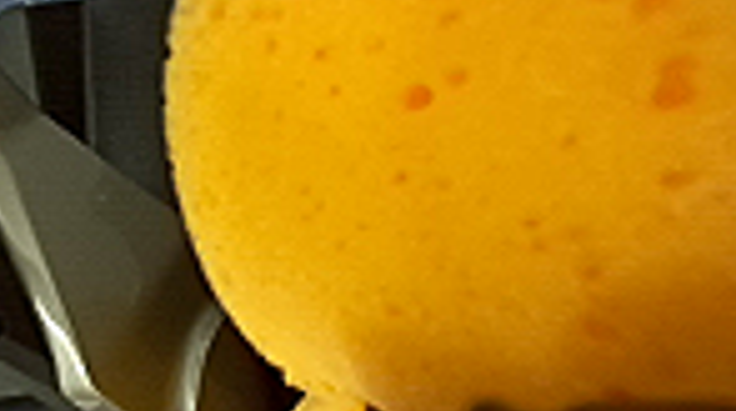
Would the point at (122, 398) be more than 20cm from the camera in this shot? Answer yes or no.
no
